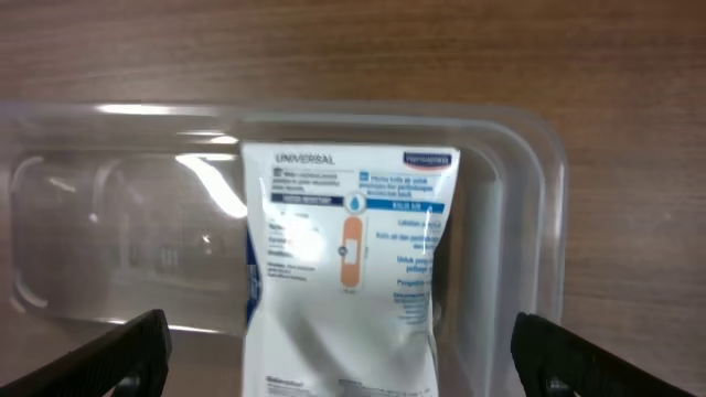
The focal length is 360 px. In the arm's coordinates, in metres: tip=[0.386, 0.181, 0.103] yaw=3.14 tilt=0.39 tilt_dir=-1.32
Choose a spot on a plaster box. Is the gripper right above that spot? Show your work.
Plaster box: pixel (348, 243)
Where the gripper would land: (358, 293)
Error right in the picture ≈ -0.003 m
Error up in the picture ≈ 0.018 m
Picture right, in the arm's axes = (cos(yaw), sin(yaw)) = (cos(3.14), sin(3.14)) = (-1.000, 0.002)
Picture up, in the arm's axes = (-sin(yaw), cos(yaw)) = (-0.002, -1.000)
Move = error right × picture right + error up × picture up = -0.003 × (-1.000, 0.002) + 0.018 × (-0.002, -1.000) = (0.003, -0.018) m
New position = tip + move = (0.386, 0.181) + (0.003, -0.018) = (0.389, 0.163) m
Length of the move = √(0.003² + (-0.018)²) = 0.018 m
Lined up (within 0.02 m)? 0.018 < 0.02, so yes
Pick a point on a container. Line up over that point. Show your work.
Container: pixel (530, 143)
Where the gripper would land: (358, 293)
Error right in the picture ≈ 0.087 m
Error up in the picture ≈ 0.059 m
Picture right, in the arm's axes = (cos(yaw), sin(yaw)) = (cos(3.14), sin(3.14)) = (-1.000, 0.002)
Picture up, in the arm's axes = (-sin(yaw), cos(yaw)) = (-0.002, -1.000)
Move = error right × picture right + error up × picture up = 0.087 × (-1.000, 0.002) + 0.059 × (-0.002, -1.000) = (-0.087, -0.059) m
New position = tip + move = (0.386, 0.181) + (-0.087, -0.059) = (0.299, 0.122) m
Length of the move = √((-0.087)² + (-0.059)²) = 0.105 m
Lined up before the move (within 0.02 m)? 0.105 ≥ 0.02, so no
